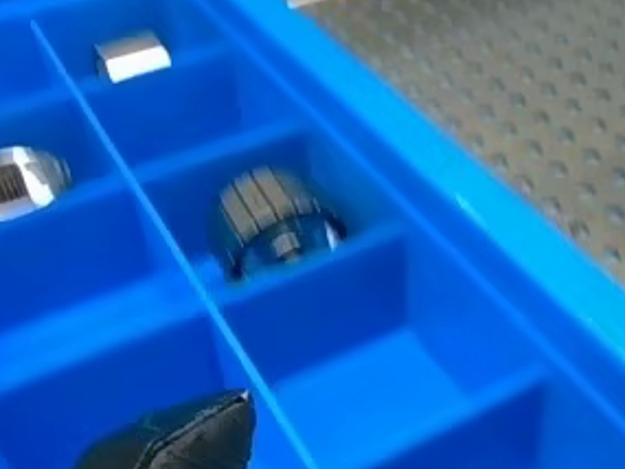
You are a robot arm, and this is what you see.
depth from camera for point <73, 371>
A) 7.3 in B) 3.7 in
A) 7.3 in
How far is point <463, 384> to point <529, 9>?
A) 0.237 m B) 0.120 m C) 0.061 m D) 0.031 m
A) 0.237 m
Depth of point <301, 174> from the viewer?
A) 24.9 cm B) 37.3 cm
A) 24.9 cm
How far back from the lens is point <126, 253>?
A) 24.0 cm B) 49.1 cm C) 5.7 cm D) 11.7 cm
A) 24.0 cm
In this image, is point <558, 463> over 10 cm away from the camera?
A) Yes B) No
A) Yes
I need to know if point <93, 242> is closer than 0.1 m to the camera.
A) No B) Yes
A) No
